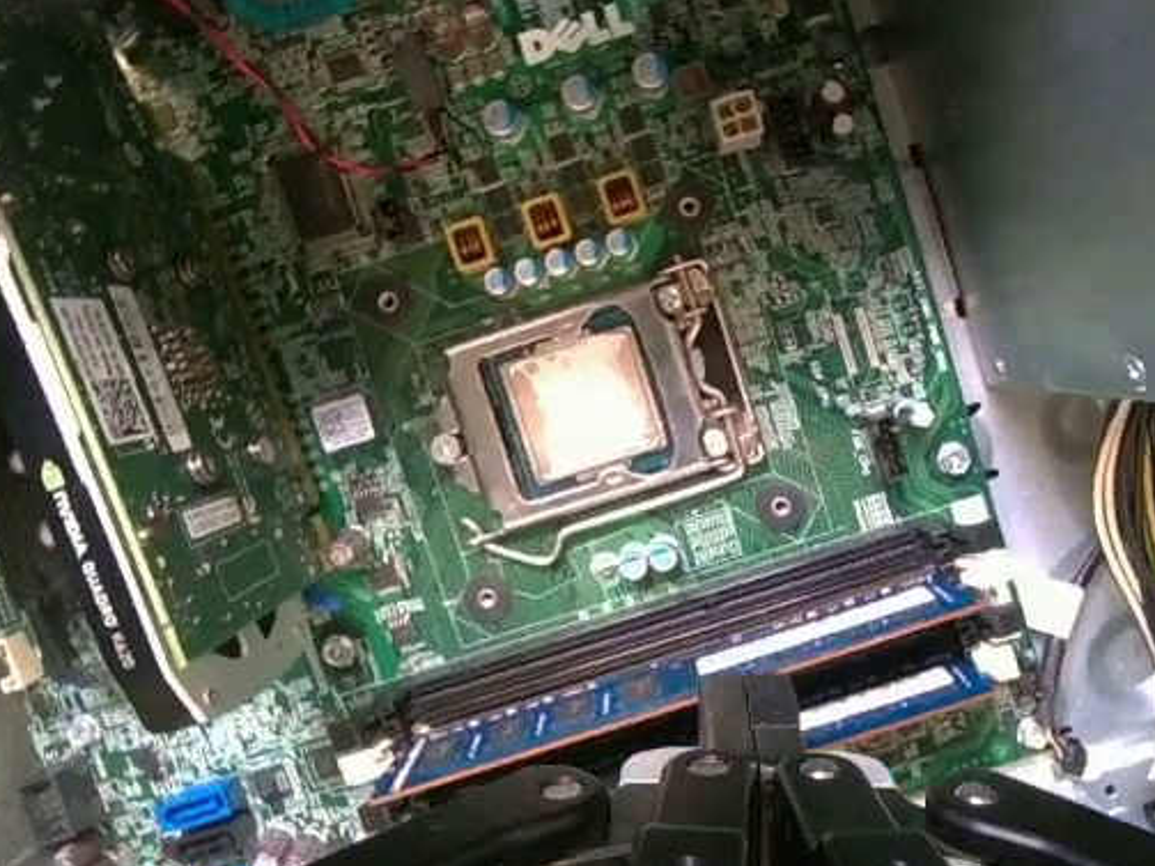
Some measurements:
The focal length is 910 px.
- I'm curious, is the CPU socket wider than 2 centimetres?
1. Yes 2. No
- 1. Yes
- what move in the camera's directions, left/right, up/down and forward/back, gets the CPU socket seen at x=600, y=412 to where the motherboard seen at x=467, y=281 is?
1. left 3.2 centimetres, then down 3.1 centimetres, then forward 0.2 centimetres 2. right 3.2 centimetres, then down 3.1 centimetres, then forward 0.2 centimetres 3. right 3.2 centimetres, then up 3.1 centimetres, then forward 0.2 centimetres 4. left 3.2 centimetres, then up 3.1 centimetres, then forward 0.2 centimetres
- 4. left 3.2 centimetres, then up 3.1 centimetres, then forward 0.2 centimetres
